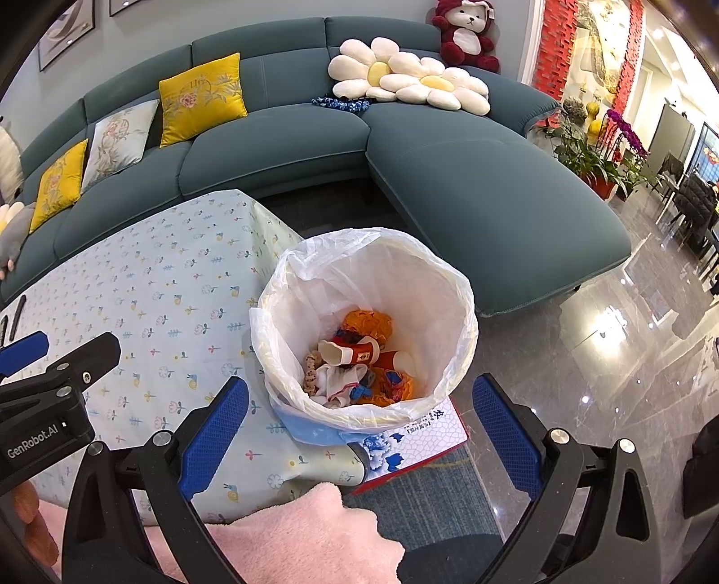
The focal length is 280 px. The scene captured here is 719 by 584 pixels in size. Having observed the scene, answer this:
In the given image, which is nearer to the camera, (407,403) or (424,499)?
(407,403)

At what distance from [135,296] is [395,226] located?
0.97 metres

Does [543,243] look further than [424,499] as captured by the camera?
No

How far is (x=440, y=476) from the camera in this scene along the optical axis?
0.58 metres

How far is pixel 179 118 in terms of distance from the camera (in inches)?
32.45

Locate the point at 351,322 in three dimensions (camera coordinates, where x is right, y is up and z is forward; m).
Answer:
(-0.018, -0.035, 0.482)

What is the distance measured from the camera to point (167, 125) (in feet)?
2.72

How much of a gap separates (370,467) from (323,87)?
150.6 cm

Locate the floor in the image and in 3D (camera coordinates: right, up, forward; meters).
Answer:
[584,382], at (0.782, -0.282, 0.712)

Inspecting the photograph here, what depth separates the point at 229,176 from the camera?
789 millimetres

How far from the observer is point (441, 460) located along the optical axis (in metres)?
0.61

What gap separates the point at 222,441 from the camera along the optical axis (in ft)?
0.28

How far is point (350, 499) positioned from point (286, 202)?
1166mm

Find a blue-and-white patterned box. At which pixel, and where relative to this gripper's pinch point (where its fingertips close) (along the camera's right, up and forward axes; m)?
(418, 438), offset (0.104, -0.215, 0.332)

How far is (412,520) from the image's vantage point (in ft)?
1.69

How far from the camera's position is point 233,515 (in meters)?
0.20

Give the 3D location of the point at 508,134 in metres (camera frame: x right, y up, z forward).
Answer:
(0.582, 0.658, 0.840)

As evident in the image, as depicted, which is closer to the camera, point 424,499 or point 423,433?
point 423,433

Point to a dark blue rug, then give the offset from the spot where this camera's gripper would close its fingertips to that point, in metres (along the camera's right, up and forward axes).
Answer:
(427, 499), offset (0.162, -0.449, 0.417)

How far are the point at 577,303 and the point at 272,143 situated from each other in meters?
1.33

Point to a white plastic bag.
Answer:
(438, 314)
